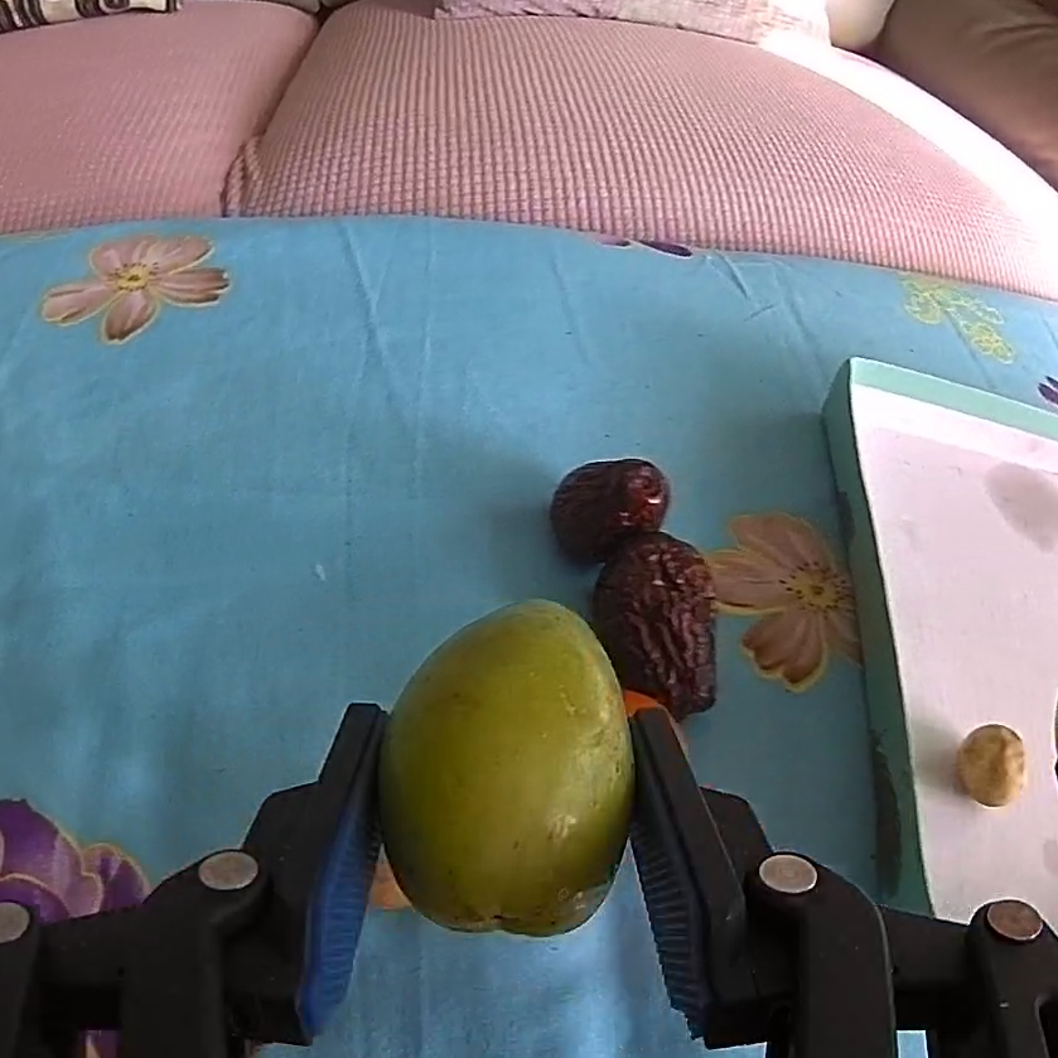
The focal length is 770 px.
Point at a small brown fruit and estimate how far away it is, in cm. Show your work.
Pixel: (607, 501)
Endpoints: (555, 535), (662, 473)
Size in pixels = sqrt((662 - 555)**2 + (535 - 473)**2) = 124 px
True size ~ 4.0 cm
Depth = focal length * true size / size in pixels = 770 * 4.0 / 124 = 24.8 cm
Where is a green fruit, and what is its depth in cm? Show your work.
Pixel: (508, 745)
Endpoints: (381, 762), (632, 771)
Size in pixels = sqrt((632 - 381)**2 + (771 - 762)**2) = 251 px
True size ~ 3.4 cm
Depth = focal length * true size / size in pixels = 770 * 3.4 / 251 = 10.4 cm
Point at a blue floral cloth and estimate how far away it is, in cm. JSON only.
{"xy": [11, 558], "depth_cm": 22.4}
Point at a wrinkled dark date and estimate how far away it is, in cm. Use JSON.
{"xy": [656, 592], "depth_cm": 21.8}
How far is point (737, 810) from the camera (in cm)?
9.3
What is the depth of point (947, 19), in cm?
69.6
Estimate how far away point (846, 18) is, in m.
0.747
